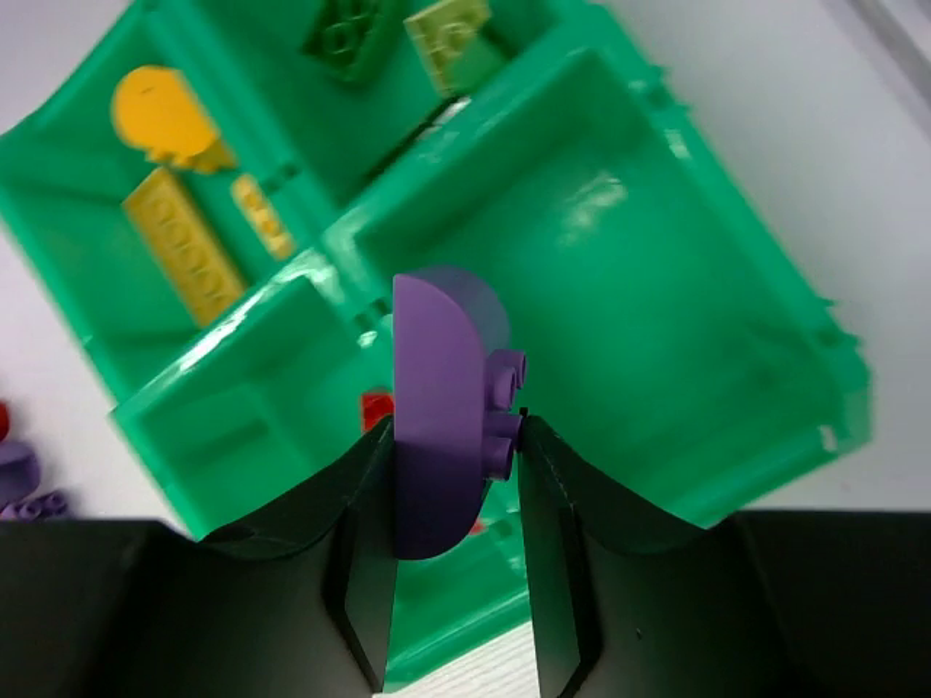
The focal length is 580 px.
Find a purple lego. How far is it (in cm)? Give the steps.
Position in the image: (457, 377)
Opposite edges: (458, 269), (462, 538)
Span in the image = sqrt((462 - 458)^2 + (538 - 269)^2) = 269 px
True span ≈ 5.8 cm
Distance = focal length * true span / span in the image = 580 * 5.8 / 269 = 12.5 cm
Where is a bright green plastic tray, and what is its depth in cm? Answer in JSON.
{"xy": [693, 370], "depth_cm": 25.2}
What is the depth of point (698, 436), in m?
0.253
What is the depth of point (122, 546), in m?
0.035
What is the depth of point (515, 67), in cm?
18.4
